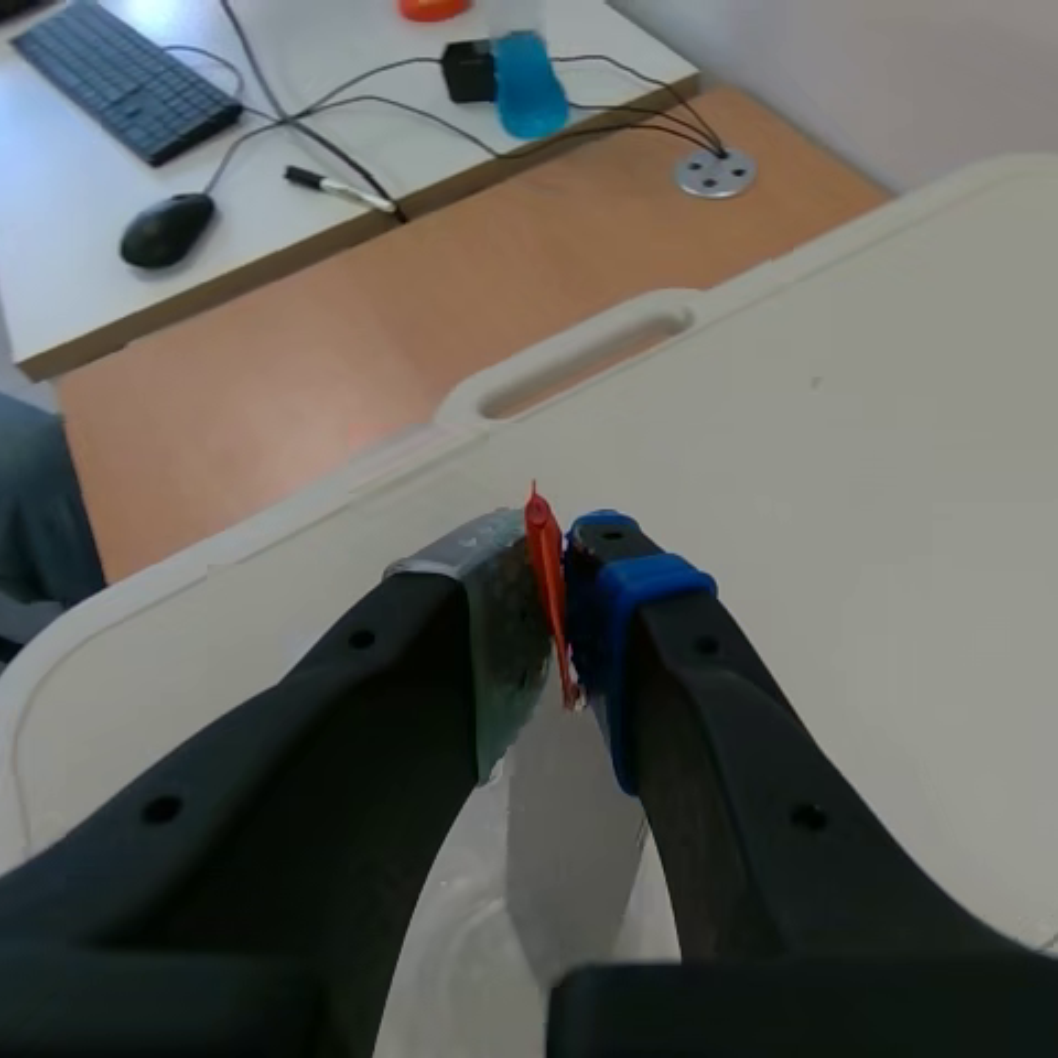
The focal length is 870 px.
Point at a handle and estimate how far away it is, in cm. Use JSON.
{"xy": [505, 391], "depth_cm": 36.6}
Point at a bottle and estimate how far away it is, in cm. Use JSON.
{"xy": [534, 109], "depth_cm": 81.8}
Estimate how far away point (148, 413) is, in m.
0.68
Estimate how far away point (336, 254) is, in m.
0.77
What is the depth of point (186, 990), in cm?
4.2
